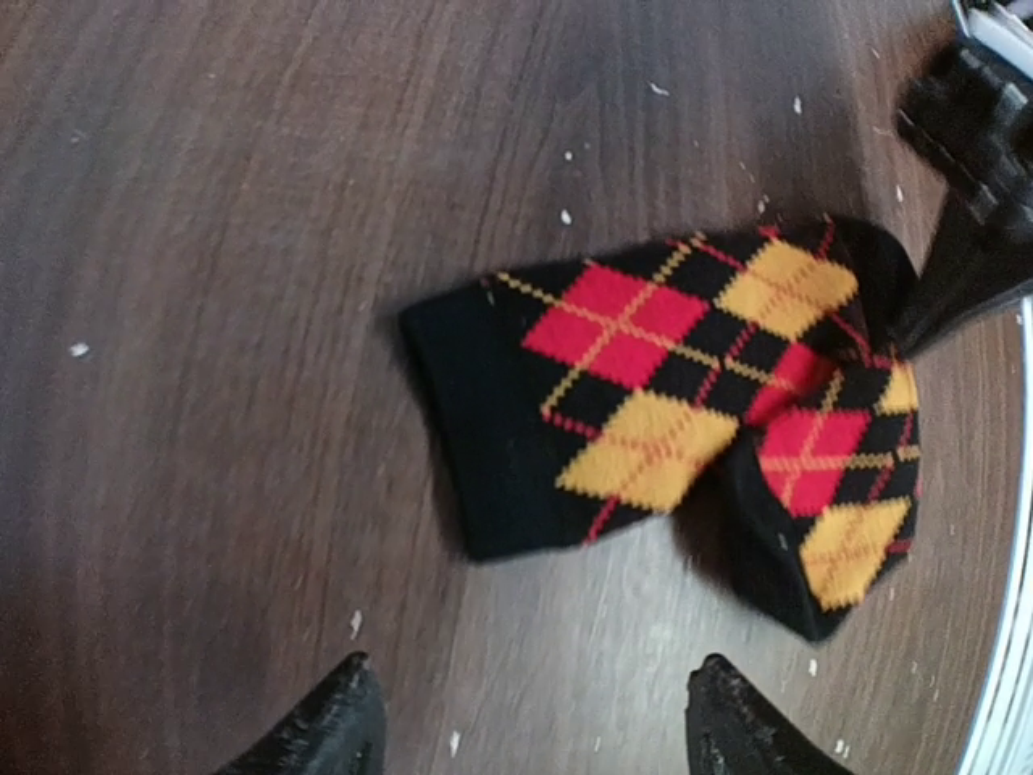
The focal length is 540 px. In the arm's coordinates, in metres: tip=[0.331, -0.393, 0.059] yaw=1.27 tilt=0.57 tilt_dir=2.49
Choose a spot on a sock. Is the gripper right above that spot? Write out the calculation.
Sock: at (593, 380)
Spot straight below the gripper: (496, 613)
Gap right in the image ≈ 0.025 m
Gap up in the image ≈ 0.065 m
Image right, in the arm's axes = (cos(yaw), sin(yaw)) = (cos(1.27), sin(1.27)) = (0.296, 0.955)
Image up, in the arm's axes = (-sin(yaw), cos(yaw)) = (-0.955, 0.296)
Move = gap right × image right + gap up × image up = 0.025 × (0.296, 0.955) + 0.065 × (-0.955, 0.296) = (-0.055, 0.043) m
Goal = tip + move = (0.331, -0.393) + (-0.055, 0.043) = (0.276, -0.350) m
Length of the move = √((-0.055)² + 0.043²) = 0.070 m
Lined up (within 0.02 m)? 0.070 ≥ 0.02, so no
